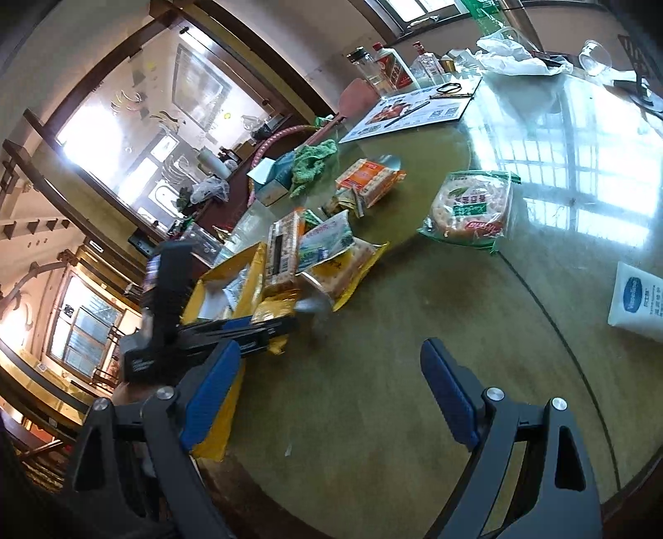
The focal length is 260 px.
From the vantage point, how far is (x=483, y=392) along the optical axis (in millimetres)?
70

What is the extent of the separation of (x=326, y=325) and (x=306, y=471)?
16.8 centimetres

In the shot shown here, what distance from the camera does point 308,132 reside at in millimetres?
1595

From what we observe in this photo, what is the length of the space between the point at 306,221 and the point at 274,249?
0.066m

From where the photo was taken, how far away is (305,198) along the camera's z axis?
0.499 metres

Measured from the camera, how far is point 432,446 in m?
0.149

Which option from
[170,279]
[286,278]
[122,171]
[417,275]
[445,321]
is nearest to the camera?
[170,279]

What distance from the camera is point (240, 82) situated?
1430 mm

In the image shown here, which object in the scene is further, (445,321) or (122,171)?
(122,171)

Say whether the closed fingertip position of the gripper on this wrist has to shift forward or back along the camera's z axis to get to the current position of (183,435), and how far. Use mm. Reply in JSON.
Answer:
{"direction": "back", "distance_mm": 72}

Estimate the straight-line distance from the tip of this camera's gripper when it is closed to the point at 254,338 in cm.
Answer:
10.9

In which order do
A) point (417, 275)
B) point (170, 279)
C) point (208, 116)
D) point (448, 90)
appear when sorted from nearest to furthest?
point (170, 279)
point (417, 275)
point (448, 90)
point (208, 116)

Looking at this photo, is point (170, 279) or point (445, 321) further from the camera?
point (445, 321)

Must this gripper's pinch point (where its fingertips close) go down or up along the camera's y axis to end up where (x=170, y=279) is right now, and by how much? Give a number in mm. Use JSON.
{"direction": "up", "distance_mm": 32}

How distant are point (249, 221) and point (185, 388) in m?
0.640

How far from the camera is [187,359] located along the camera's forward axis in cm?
16.4

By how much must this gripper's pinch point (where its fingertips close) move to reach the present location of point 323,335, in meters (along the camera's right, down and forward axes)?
(-0.008, 0.035, 0.160)

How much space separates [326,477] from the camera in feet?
0.596

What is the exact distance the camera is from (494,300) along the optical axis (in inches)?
7.13

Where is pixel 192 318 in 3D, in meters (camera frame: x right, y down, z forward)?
(-0.281, 0.093, 0.468)

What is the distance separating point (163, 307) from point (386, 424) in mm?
202

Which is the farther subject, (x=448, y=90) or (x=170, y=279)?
(x=448, y=90)

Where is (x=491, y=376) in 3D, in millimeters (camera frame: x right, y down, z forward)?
(121, 77, 151)

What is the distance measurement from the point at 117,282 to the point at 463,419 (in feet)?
18.572

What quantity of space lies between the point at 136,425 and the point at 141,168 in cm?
180.0

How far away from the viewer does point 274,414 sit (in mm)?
265

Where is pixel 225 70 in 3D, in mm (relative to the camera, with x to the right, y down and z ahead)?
(-786, -1537, 1353)
